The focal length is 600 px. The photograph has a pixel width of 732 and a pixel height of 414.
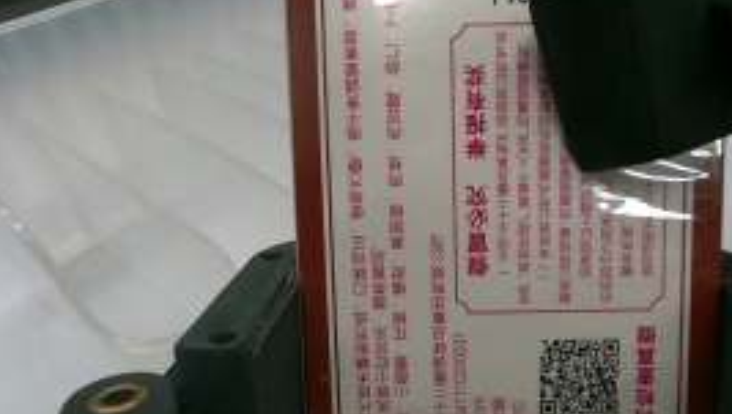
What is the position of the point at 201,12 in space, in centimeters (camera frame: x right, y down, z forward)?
(-7.2, -8.7, 28.4)

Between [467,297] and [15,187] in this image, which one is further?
[15,187]

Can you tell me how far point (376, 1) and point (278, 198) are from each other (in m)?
0.12

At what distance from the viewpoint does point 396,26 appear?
0.07m

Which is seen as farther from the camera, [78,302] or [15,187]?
[15,187]

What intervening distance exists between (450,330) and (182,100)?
0.718ft

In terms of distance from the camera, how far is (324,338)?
7.7 centimetres

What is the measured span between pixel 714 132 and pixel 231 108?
214 mm

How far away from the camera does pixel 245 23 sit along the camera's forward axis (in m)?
0.30

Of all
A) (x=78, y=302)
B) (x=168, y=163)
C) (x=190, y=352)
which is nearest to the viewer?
(x=190, y=352)

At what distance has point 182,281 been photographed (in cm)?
20.7

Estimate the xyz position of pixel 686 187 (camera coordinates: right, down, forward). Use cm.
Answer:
(3.9, -0.2, 6.9)

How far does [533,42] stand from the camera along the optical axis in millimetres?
72

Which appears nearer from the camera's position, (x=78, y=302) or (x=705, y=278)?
(x=705, y=278)

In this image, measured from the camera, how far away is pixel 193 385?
0.207 feet

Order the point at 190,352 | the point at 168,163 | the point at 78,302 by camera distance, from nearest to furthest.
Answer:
the point at 190,352 → the point at 78,302 → the point at 168,163

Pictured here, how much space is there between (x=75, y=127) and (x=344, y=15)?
214 millimetres

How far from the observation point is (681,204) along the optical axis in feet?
0.23

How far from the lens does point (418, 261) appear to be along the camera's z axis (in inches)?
2.93

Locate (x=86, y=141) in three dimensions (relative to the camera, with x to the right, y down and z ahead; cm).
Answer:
(-11.3, -2.6, 26.0)

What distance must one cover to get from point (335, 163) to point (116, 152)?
0.694 feet

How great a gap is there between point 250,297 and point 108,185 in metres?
0.15

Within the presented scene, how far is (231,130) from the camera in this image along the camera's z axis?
0.26 m
